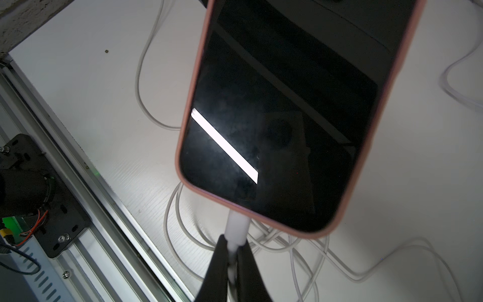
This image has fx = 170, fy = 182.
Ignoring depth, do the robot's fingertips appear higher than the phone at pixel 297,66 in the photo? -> no
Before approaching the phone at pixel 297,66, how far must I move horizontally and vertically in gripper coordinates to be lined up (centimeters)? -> 2.6 to the right and 8.5 up
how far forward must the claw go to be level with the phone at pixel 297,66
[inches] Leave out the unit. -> 0.6
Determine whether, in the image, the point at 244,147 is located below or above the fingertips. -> above
